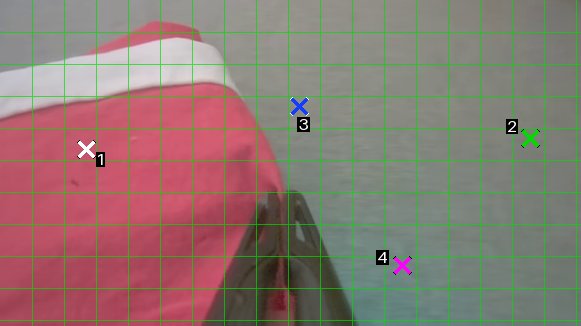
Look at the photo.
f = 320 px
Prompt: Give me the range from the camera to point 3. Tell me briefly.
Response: 19.3 centimeters from the camera.

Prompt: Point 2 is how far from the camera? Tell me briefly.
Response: 19.8 centimeters.

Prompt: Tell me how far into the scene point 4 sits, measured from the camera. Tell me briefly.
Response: I'd estimate 14.8 centimeters.

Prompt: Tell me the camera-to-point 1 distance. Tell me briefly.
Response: Maybe 16.1 centimeters.

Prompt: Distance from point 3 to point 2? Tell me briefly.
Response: Close to 14.2 centimeters.

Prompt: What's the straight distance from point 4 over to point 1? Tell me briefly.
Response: Best guess: 16.8 centimeters.

